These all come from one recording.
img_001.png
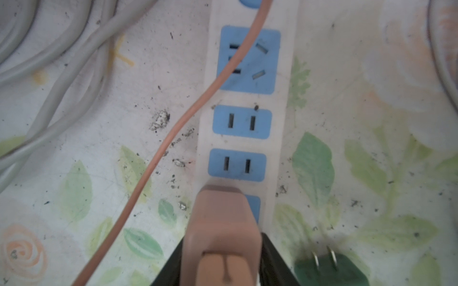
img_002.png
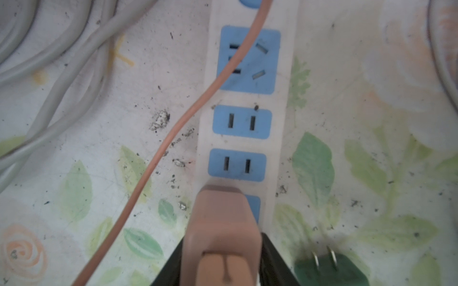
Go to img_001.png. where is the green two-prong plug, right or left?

right

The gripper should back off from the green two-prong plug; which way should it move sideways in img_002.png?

left

